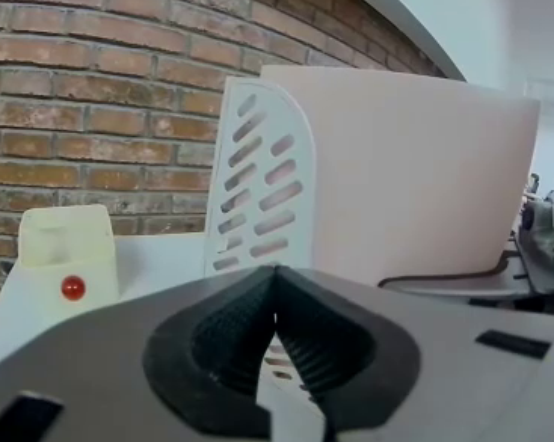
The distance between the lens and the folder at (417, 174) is 14.5cm.
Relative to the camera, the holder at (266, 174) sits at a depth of 18.3cm.
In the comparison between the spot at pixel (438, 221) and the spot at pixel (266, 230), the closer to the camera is the spot at pixel (438, 221).
